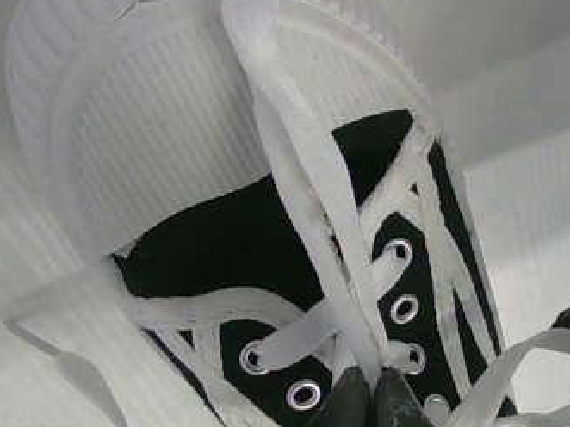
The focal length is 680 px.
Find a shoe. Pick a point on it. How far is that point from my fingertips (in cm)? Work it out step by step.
Where the fingertips would meet: pixel (372, 383), depth ≈ 14.9 cm
Shoe: pixel (228, 126), depth ≈ 13.9 cm
Ahead = object depth − fingertip depth = 13.9 − 14.9 = -1.0 cm
Right of the fingertips ≈ -3.0 cm
Down from the fingertips ≈ -5.4 cm
Distance = √(ahead² + right² + down²) = √((-1.0)² + (-3.0)² + (-5.4)²) = 6.3 cm
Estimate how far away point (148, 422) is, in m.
0.22
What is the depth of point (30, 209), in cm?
16.9
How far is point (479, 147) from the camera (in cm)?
21.3
